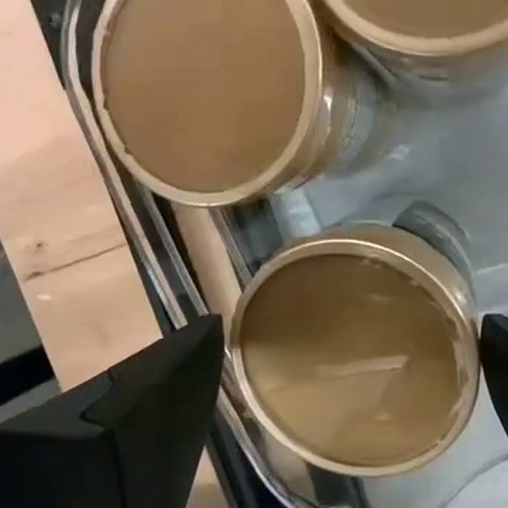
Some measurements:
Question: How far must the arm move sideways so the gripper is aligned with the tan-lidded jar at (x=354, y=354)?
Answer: 1 millimeter to the left.

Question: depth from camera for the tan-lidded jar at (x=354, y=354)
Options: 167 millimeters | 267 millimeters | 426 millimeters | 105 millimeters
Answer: 105 millimeters

